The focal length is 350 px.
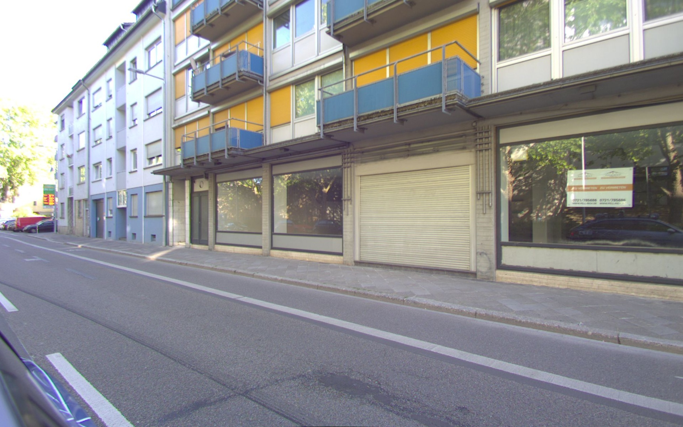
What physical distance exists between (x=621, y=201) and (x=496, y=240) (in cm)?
228

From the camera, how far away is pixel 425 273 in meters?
8.92

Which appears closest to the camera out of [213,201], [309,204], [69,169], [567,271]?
[567,271]

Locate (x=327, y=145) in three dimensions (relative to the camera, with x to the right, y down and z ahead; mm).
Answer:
(-275, -2003, 10919)

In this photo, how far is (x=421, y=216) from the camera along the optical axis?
9047mm

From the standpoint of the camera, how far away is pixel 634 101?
20.4ft

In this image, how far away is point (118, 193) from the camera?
958 inches

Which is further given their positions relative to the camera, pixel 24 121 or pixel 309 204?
pixel 24 121

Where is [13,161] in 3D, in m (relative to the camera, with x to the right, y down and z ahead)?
(-67.90, -10.35, 74.66)

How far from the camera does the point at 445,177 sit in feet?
28.4

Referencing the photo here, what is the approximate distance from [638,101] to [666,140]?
2.09m

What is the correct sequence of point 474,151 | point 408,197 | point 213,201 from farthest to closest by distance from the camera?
point 213,201, point 408,197, point 474,151

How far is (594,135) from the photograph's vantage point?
270 inches

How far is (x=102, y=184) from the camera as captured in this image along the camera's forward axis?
26589mm

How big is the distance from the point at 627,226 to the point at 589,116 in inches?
556

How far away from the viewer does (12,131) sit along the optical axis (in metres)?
74.2

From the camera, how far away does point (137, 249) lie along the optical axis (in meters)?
17.9

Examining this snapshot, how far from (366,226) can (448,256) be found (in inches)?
101

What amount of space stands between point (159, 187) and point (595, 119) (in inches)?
768

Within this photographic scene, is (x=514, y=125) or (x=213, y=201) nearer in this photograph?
(x=514, y=125)

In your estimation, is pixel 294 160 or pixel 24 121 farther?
pixel 24 121

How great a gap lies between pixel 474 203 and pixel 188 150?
11226 millimetres

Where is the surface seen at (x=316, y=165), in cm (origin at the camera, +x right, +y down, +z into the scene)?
(-65, -149, 1158)
